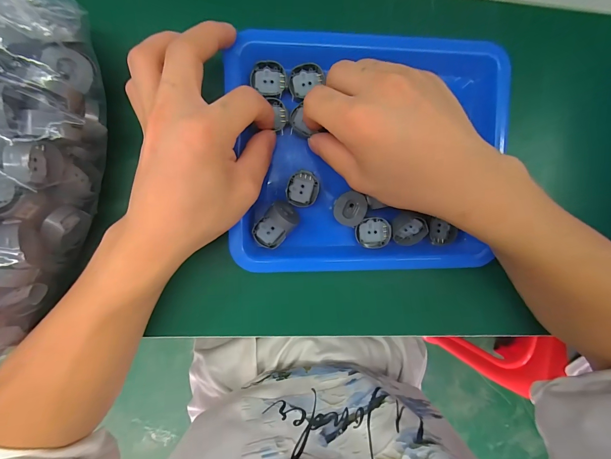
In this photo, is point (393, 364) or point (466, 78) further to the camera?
point (393, 364)

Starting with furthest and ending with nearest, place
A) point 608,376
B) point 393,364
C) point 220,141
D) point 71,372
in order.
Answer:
point 393,364 > point 608,376 > point 71,372 > point 220,141

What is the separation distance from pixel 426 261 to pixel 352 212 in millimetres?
79

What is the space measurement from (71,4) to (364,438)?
0.374m

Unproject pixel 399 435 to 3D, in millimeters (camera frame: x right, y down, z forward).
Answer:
(74, 161, 227)

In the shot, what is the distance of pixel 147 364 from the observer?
97.4 centimetres

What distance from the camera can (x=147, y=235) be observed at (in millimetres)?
173

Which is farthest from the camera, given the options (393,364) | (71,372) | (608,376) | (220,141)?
(393,364)

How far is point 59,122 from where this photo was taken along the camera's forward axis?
17.1cm

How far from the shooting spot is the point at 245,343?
1.141ft

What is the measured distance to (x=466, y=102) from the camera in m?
0.246

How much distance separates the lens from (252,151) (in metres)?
0.198

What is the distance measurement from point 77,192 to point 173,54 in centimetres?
11.2

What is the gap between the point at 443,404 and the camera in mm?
996

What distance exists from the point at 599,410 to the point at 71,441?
1.232ft

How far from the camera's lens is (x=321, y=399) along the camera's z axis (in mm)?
282

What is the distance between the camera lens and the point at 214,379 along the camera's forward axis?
339 millimetres

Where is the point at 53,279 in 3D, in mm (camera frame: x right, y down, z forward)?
(-177, 35, 205)

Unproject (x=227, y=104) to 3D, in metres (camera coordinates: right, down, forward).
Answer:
(-0.045, -0.072, 0.168)

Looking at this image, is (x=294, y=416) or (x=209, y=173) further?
(x=294, y=416)

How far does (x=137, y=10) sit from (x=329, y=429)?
0.397 m

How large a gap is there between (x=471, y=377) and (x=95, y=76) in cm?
128.8

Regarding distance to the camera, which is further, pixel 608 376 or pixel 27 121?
pixel 608 376
